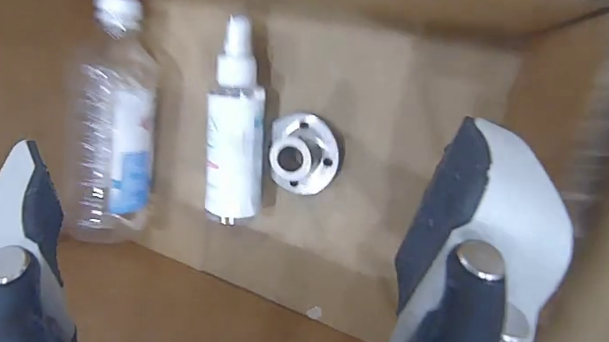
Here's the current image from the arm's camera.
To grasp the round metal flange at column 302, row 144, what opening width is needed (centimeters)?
Approximately 4.7 centimeters
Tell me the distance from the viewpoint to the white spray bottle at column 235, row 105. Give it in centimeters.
Approximately 27.7 centimeters
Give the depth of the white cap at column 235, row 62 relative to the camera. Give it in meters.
Approximately 0.277 meters
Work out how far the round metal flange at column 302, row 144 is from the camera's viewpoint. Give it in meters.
Approximately 0.278 meters
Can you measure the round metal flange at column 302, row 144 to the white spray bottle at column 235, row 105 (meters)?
Approximately 0.050 meters
